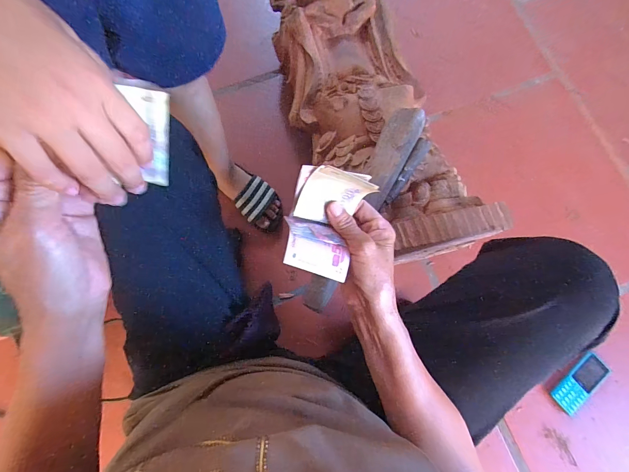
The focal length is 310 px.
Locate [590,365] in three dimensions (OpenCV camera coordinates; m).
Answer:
(0.535, 0.251, 0.599)

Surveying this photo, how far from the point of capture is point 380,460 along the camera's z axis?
240 mm

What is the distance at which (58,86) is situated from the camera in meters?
0.142

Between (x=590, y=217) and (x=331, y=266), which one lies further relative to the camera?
(x=590, y=217)

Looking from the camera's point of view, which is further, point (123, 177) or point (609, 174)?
point (609, 174)

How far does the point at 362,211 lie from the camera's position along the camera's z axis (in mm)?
340

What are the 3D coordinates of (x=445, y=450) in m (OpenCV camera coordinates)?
(0.135, 0.221, 0.318)

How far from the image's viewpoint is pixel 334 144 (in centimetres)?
55.2

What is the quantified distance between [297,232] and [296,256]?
0.026 m

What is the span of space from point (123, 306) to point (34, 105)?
285 millimetres

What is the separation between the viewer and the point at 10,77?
13.1 centimetres

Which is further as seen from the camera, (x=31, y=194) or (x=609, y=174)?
(x=609, y=174)

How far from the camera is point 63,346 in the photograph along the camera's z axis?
220 millimetres

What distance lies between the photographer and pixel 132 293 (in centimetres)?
36.9

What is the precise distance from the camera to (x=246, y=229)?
65.8 centimetres

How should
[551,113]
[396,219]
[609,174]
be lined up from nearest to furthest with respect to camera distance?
[396,219], [609,174], [551,113]

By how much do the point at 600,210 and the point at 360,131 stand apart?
68.3 cm

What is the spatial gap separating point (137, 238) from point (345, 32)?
0.558 meters

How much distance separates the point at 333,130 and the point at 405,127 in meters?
0.143

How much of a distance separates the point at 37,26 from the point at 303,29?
580mm

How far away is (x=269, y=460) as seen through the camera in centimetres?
19.4

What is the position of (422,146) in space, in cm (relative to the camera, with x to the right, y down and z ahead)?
(16.8, -13.9, 48.0)

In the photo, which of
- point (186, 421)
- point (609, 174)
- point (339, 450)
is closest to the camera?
point (339, 450)
